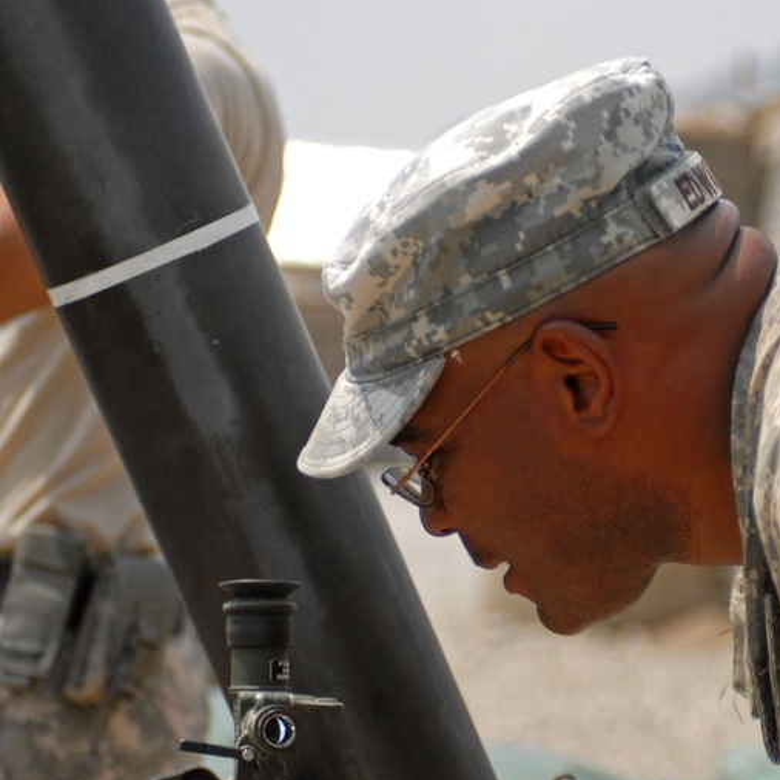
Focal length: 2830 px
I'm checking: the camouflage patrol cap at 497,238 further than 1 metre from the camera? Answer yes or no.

yes

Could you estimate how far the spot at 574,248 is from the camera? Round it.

I'd estimate 1.4 metres.

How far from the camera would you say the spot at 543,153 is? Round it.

1.4 metres or so.

